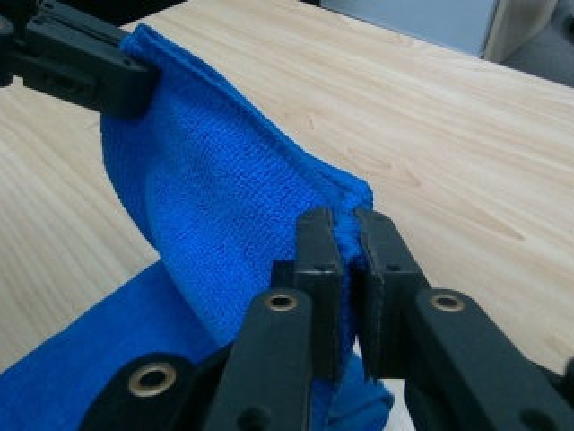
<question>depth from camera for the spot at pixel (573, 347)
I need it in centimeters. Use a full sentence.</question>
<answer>The z-distance from the camera to the spot at pixel (573, 347) is 18.3 cm.</answer>
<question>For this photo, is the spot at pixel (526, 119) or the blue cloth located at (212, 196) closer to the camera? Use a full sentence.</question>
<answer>In the comparison between the spot at pixel (526, 119) and the blue cloth located at (212, 196), the closer to the camera is the blue cloth located at (212, 196).</answer>
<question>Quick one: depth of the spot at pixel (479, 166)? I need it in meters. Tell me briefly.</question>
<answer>The depth of the spot at pixel (479, 166) is 0.270 m.</answer>
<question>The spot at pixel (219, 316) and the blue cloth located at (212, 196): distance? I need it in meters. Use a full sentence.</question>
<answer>The Euclidean distance from the spot at pixel (219, 316) to the blue cloth located at (212, 196) measures 0.045 m.</answer>
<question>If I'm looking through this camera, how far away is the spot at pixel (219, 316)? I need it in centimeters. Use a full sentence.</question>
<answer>The spot at pixel (219, 316) is at a depth of 10.8 cm.</answer>
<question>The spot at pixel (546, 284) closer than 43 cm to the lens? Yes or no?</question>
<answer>yes</answer>
